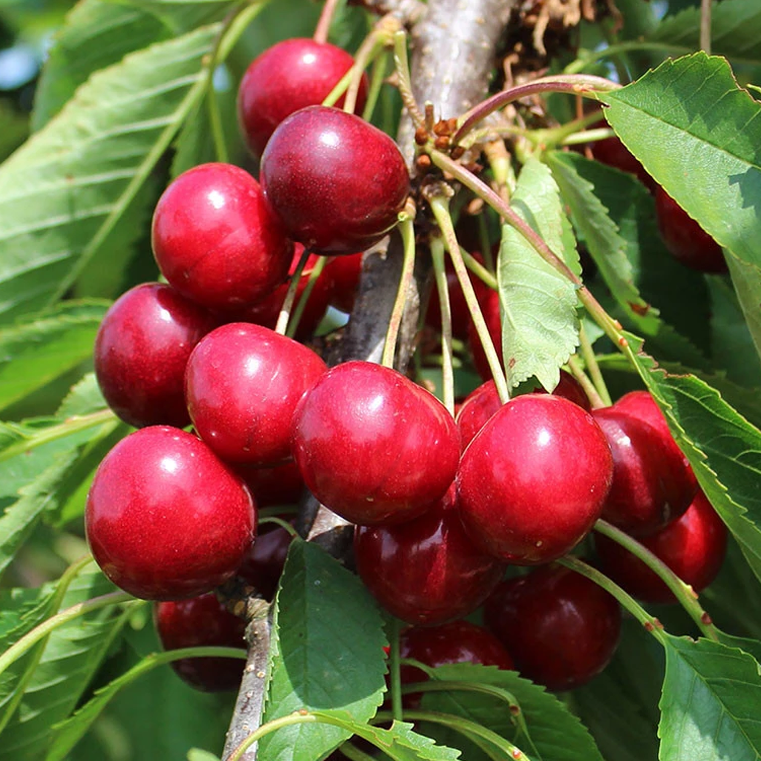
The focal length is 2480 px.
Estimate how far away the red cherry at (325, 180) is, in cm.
39.1
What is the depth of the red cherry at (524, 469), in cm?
37.2
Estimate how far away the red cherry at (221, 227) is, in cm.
39.7
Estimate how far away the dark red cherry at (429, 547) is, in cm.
38.2
